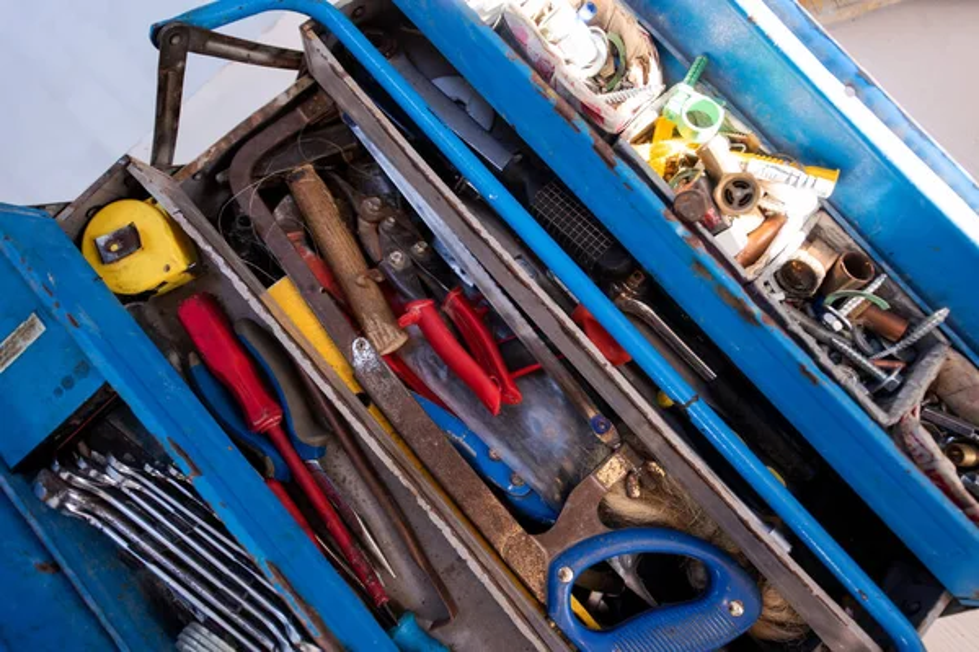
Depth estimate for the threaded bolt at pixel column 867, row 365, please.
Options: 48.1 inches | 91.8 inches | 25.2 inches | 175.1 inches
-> 25.2 inches
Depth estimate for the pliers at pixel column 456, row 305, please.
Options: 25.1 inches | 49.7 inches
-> 25.1 inches
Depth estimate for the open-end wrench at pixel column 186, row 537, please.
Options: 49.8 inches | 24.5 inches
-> 24.5 inches
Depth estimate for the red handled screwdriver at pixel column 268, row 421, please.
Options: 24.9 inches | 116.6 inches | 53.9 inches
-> 24.9 inches
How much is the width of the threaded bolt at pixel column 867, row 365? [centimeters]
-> 0.8 centimeters
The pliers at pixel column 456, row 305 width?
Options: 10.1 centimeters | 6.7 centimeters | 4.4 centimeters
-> 4.4 centimeters
